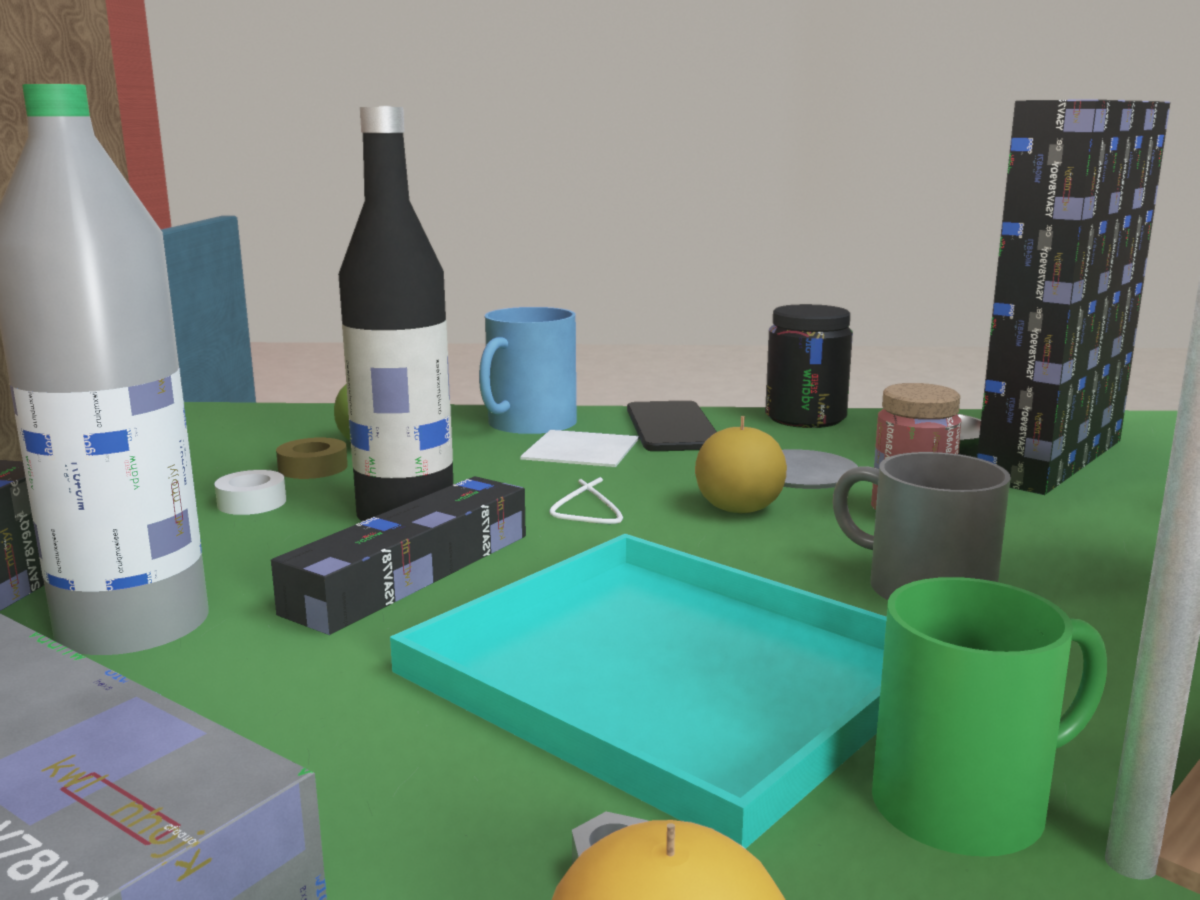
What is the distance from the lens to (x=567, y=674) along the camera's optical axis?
23.02 inches

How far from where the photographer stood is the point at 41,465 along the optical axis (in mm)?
583

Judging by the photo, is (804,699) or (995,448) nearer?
(804,699)

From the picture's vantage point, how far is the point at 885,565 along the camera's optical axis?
0.677m

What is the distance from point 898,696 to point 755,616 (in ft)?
0.672

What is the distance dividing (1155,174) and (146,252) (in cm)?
81.5

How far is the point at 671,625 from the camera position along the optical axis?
2.101 feet

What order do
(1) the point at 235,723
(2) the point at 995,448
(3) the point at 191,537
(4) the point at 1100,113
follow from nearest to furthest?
(1) the point at 235,723, (3) the point at 191,537, (4) the point at 1100,113, (2) the point at 995,448

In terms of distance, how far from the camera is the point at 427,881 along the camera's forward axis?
0.431 m

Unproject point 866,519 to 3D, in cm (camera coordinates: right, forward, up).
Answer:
(20.3, 81.6, -5.3)

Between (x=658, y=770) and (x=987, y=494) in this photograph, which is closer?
(x=658, y=770)

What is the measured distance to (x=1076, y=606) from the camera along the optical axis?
2.199ft

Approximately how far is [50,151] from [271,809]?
36.9 cm

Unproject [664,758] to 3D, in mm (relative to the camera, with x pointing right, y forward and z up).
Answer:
(31, 508, -147)

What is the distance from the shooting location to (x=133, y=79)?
16.409 ft

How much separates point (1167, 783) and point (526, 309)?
783 mm

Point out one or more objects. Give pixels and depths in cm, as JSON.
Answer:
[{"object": "box", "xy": [396, 553], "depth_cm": 67.2}]

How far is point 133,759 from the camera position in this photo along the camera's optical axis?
41.1 centimetres
